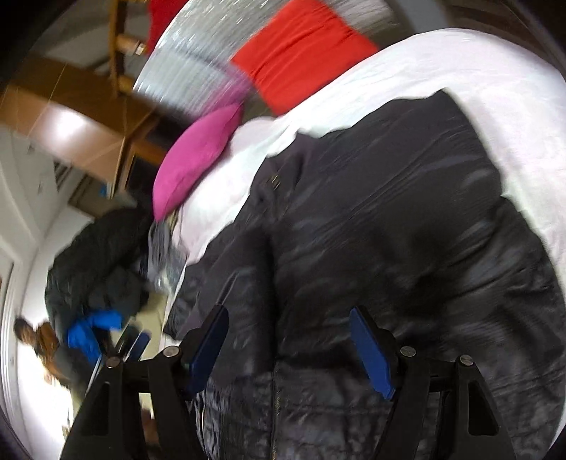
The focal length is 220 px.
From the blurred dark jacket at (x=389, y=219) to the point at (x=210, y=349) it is 0.15 m.
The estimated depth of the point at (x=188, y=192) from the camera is 0.62 m.
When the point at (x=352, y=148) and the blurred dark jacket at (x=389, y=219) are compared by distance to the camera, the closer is the blurred dark jacket at (x=389, y=219).
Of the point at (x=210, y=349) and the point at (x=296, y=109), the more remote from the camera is the point at (x=296, y=109).
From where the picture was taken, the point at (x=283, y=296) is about 0.22 m away.
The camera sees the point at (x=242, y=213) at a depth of 0.39 m.
